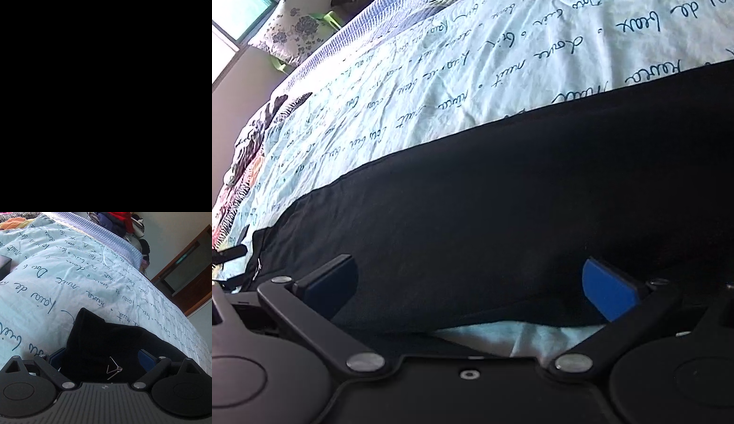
Compare the depth of the pale blue quilt at 516,31 and the black pants at 563,196; which is closer to the camera?
Answer:
Should be the black pants.
Compare the depth of pixel 565,230 and pixel 731,397; which is closer to the camera?
Answer:
Should be pixel 731,397.
Compare the depth of pixel 356,112 and pixel 335,305; which is closer to the camera?
Answer:
Should be pixel 335,305.
Compare the depth of pixel 618,265 and pixel 594,85; which is closer to the camera?
Answer:
Should be pixel 618,265.
Pixel 282,293 — depth?
Answer:
About 8.3cm.
What's the length of the vector from pixel 356,112 to the pale blue quilt at 516,31?
Answer:
They're about 28.4cm apart.
How far is pixel 565,230 located from the black pants at 563,196?
Answer:
Somewhere around 2.0cm.
